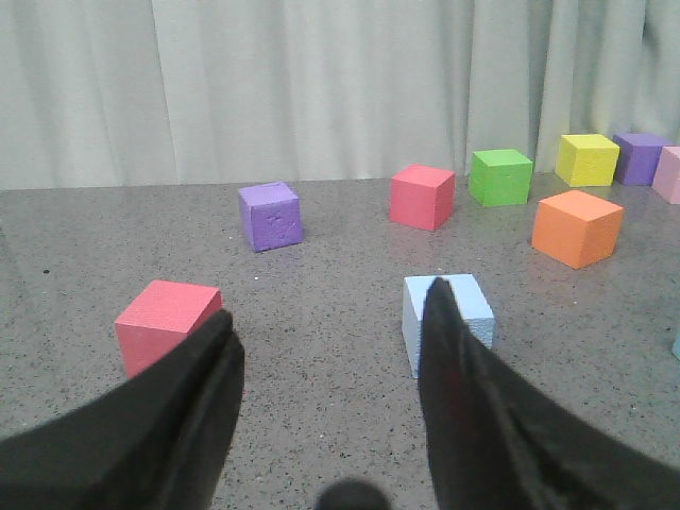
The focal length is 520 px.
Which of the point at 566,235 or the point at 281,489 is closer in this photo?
the point at 281,489

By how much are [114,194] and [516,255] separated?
22.58 inches

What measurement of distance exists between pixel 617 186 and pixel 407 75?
345mm

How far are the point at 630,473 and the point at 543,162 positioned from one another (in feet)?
2.630

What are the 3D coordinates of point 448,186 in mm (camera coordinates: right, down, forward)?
(135, -56, 653)

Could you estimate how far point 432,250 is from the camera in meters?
0.609

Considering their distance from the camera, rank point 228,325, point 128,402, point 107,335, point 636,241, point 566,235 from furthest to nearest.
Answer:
point 636,241 → point 566,235 → point 107,335 → point 228,325 → point 128,402

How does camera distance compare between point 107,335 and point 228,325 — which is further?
point 107,335

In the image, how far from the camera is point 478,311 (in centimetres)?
40.3

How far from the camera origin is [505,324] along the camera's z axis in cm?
48.4

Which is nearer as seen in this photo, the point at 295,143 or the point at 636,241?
the point at 636,241

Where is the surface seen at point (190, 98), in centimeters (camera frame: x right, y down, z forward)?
(-21.5, -19.1, 75.0)

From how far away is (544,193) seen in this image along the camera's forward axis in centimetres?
74.4

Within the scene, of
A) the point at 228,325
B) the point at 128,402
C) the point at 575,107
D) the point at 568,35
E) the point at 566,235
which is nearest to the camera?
the point at 128,402

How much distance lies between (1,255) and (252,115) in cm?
36.6

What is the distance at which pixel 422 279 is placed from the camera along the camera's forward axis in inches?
17.47

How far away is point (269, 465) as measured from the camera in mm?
354

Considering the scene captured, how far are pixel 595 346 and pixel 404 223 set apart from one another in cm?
27.9

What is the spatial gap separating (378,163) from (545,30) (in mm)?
296

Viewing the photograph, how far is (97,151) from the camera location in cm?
78.4

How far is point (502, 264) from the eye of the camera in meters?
0.579

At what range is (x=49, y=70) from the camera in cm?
73.6

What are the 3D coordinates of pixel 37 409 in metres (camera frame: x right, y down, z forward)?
(-0.234, 0.137, 0.404)
